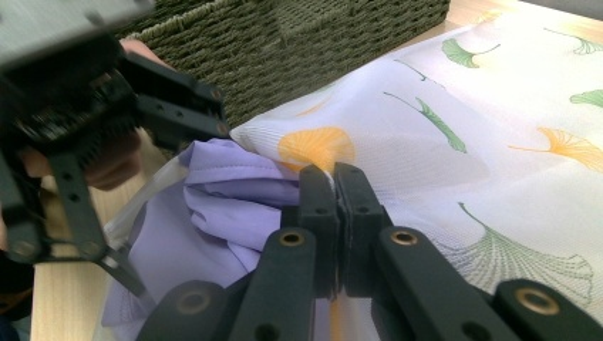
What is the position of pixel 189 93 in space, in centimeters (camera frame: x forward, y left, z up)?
(17.7, 6.3, 4.5)

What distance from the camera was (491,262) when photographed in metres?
0.184

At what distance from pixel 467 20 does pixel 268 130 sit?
0.351m

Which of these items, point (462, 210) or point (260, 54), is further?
point (260, 54)

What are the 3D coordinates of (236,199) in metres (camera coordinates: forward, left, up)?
(0.128, 0.026, -0.012)

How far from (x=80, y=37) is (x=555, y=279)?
25.2 cm

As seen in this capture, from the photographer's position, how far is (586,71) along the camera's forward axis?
0.915 ft

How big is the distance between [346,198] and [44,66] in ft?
0.396

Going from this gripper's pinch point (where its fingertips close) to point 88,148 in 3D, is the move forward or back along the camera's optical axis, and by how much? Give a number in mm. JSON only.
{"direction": "forward", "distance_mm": 31}

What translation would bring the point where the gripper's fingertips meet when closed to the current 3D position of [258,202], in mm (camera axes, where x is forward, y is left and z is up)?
(18, 27, -5)

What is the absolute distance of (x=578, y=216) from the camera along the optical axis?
196 millimetres

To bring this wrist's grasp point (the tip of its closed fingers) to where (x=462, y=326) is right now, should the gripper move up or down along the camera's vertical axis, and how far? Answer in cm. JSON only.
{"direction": "down", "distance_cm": 1.6}

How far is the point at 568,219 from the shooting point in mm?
196

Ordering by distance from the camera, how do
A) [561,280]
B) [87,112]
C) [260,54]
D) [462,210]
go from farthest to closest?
[260,54]
[462,210]
[561,280]
[87,112]

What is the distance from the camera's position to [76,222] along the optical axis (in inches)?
5.08

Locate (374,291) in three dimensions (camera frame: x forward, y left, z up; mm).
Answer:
(79, -19, -31)

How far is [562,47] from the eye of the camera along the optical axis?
1.005 ft

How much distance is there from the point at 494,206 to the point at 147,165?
0.307 metres

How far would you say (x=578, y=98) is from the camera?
0.260 metres

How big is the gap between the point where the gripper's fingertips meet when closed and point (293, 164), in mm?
22

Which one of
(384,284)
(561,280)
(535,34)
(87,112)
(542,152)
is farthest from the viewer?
(535,34)

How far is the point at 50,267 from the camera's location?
0.253 metres

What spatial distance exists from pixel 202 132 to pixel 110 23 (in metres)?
0.072

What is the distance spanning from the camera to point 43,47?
0.094 m

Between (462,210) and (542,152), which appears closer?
(462,210)

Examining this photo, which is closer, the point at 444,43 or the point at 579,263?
the point at 579,263

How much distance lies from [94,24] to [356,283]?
117mm
